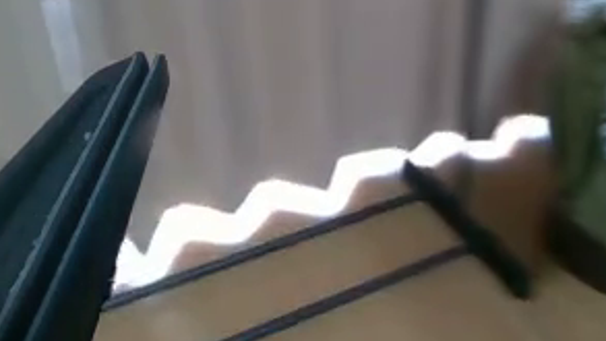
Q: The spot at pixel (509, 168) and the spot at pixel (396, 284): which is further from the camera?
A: Of the two, the spot at pixel (509, 168) and the spot at pixel (396, 284), the farther is the spot at pixel (509, 168).
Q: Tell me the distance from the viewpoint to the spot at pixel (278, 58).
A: The camera is separated from the spot at pixel (278, 58) by 1.11m.
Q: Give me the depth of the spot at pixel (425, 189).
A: The spot at pixel (425, 189) lies at roughly 1.29m from the camera.
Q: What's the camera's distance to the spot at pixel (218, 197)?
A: In camera coordinates, the spot at pixel (218, 197) has a depth of 1.21m.
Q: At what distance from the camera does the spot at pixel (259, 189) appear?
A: In this image, the depth of the spot at pixel (259, 189) is roughly 1.25m.
